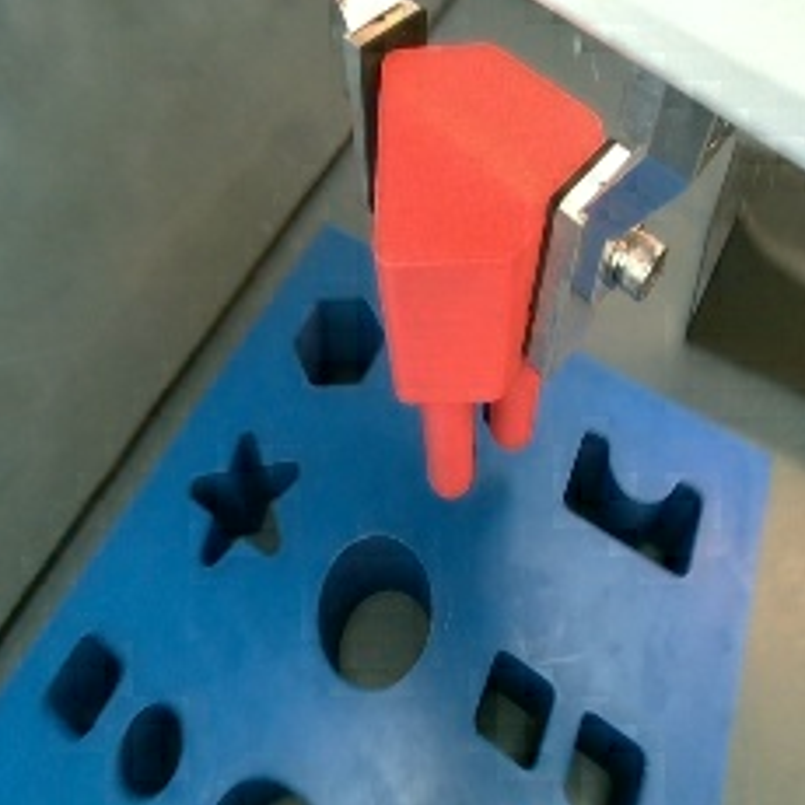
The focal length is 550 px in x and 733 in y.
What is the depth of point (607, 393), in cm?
23.9
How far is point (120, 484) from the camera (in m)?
0.279
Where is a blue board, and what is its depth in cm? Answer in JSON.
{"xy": [596, 579], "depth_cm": 20.3}
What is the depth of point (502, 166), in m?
0.116
